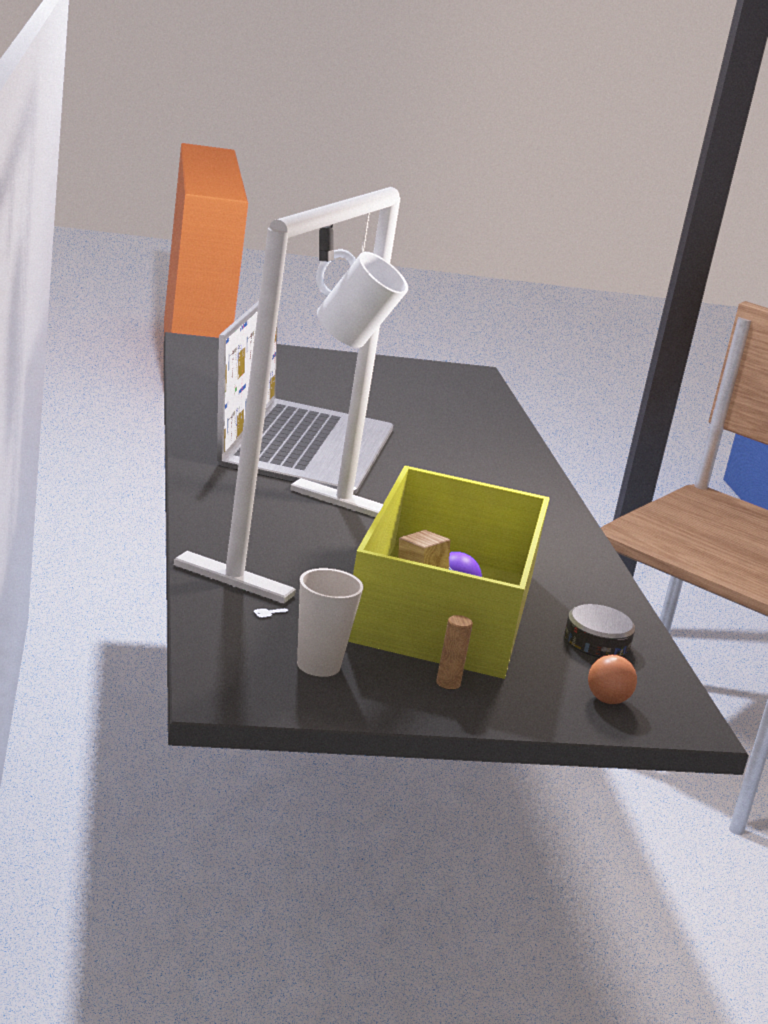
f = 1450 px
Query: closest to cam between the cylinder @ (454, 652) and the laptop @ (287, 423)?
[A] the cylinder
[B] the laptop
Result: A
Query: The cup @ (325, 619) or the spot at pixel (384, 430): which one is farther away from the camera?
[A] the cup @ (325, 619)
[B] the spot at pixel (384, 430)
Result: B
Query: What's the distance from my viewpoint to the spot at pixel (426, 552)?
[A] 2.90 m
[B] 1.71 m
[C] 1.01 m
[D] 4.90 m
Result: B
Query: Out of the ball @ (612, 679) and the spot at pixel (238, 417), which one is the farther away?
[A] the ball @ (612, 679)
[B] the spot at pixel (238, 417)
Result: B
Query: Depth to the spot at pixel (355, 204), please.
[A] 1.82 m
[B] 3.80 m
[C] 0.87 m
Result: A
